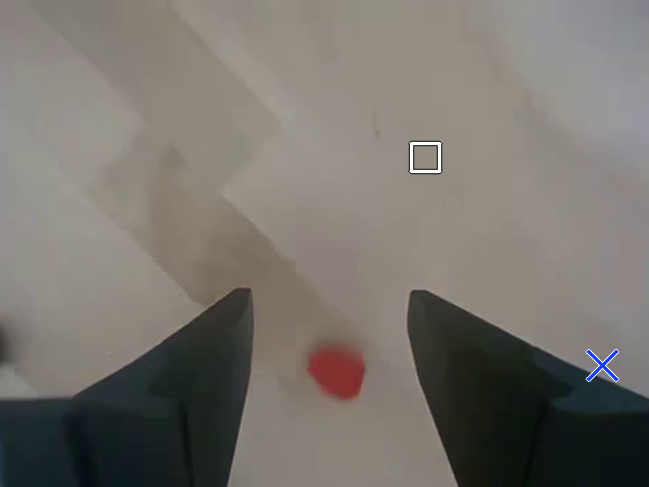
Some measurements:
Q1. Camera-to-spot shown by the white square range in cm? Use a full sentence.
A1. In this image, the depth of the spot shown by the white square is roughly 21.6 cm.

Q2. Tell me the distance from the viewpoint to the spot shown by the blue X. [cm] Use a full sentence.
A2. Measured from the camera, the spot shown by the blue X is 21.8 cm away.

